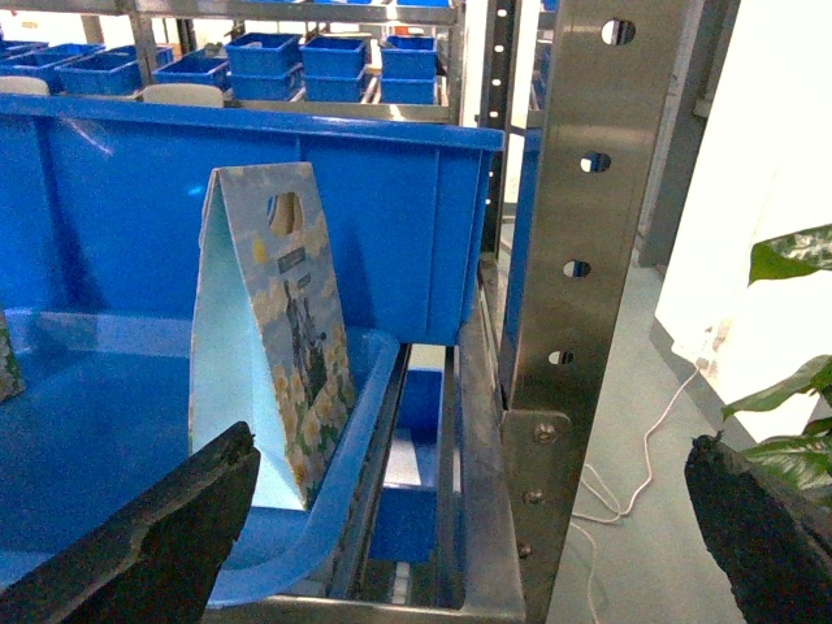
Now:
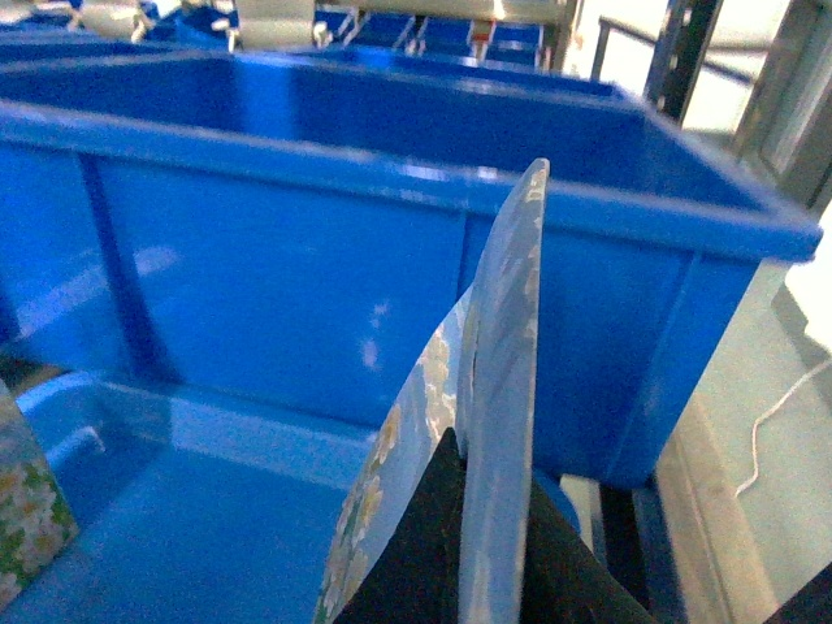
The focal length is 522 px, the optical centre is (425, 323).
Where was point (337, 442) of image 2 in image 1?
hidden
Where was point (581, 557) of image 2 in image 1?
on the gripper
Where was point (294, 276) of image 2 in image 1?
[190, 199]
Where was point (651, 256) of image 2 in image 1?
[412, 155]
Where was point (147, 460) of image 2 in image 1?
[78, 359]
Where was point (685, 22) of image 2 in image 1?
[493, 83]
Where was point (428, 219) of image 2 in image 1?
[275, 145]
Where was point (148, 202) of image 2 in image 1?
[84, 155]
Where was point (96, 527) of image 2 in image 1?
[39, 388]
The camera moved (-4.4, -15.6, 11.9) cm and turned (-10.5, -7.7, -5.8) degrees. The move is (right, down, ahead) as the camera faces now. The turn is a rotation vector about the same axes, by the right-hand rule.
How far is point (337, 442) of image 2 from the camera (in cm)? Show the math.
In image 1: hidden, so can't triangulate
Depth by eye ≈ 30.1 cm
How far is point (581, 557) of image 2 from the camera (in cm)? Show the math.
In image 1: it moves with the camera, so can't triangulate
Depth by eye ≈ 6.8 cm
